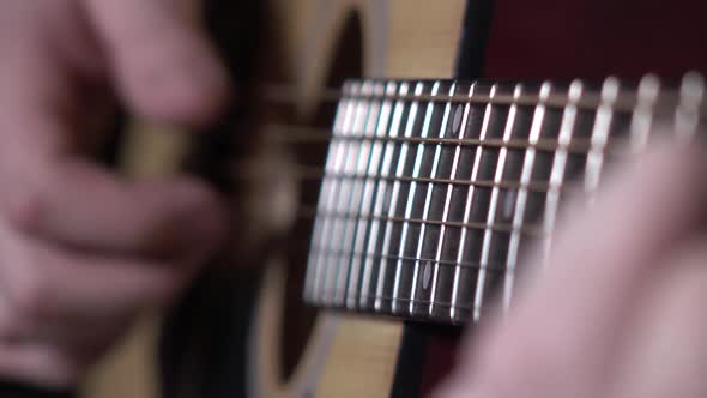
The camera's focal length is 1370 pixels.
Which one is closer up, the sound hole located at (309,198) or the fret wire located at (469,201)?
The fret wire
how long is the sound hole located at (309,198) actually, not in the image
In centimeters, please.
10.4 cm
